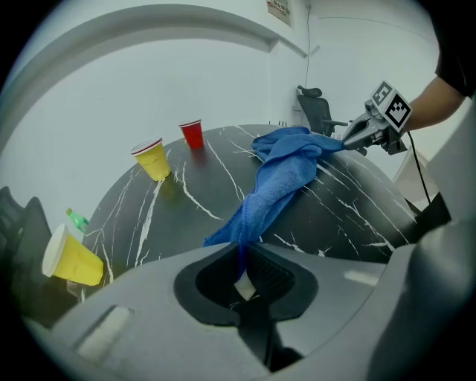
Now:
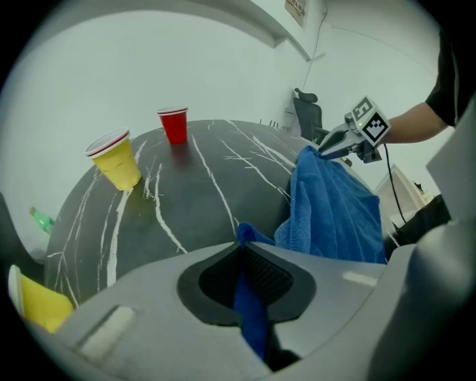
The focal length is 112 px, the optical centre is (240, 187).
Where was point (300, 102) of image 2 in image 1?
[305, 98]
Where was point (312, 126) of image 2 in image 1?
[320, 119]
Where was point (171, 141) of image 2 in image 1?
[191, 146]
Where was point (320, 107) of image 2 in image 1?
[326, 100]
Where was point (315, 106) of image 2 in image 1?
[321, 99]
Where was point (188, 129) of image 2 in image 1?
[203, 136]
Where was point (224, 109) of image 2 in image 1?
[234, 117]
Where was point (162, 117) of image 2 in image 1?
[182, 128]
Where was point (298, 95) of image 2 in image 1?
[302, 92]
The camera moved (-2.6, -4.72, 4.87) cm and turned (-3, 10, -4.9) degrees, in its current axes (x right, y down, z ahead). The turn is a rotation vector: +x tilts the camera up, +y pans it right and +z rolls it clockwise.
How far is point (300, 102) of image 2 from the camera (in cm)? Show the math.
Match in image 1: (305, 98)
Lens distortion: too large to triangulate
Depth by eye ≈ 100.7 cm
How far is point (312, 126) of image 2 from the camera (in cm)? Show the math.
Match in image 1: (320, 119)
Lens distortion: too large to triangulate
Depth by eye ≈ 109.7 cm
